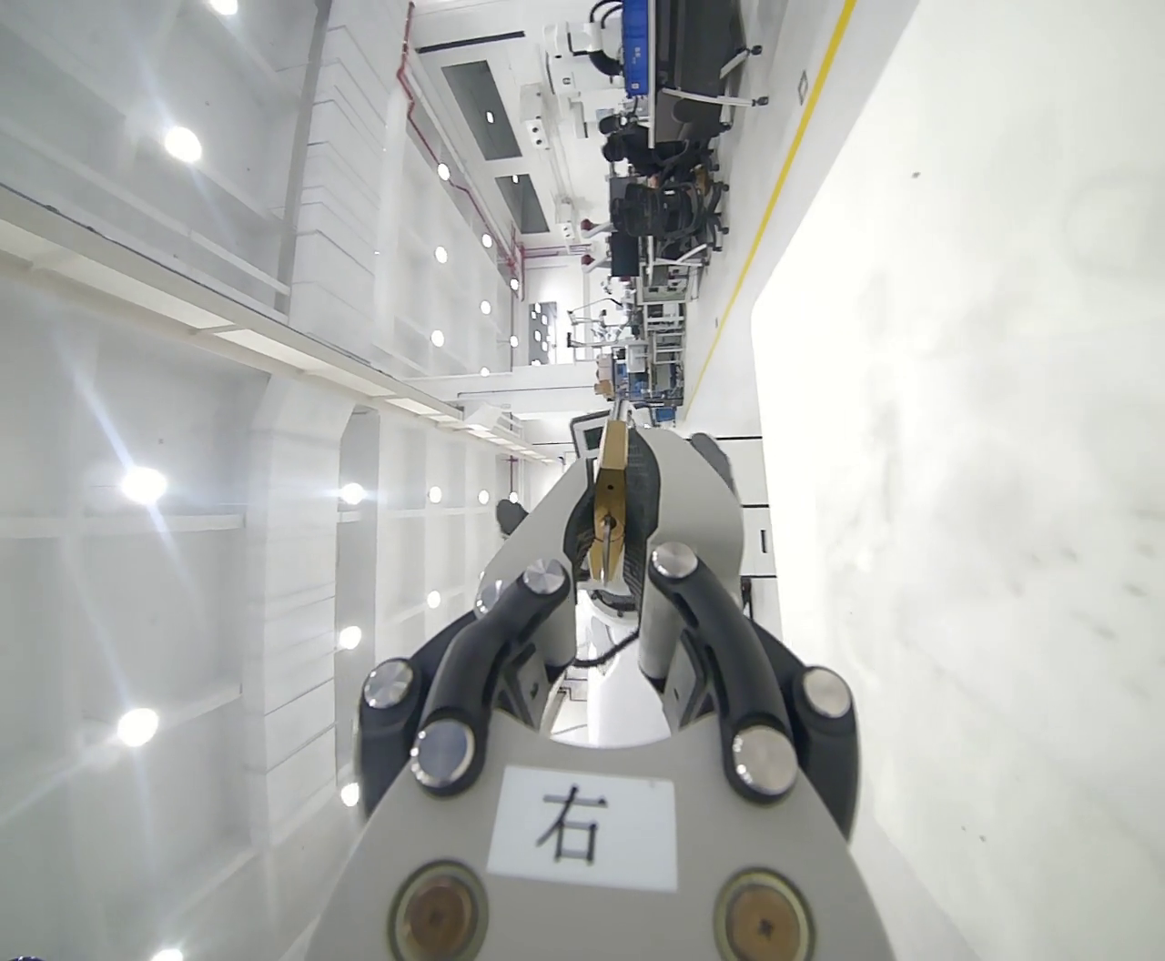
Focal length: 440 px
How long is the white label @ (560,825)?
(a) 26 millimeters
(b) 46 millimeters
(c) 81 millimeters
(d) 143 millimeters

(a)

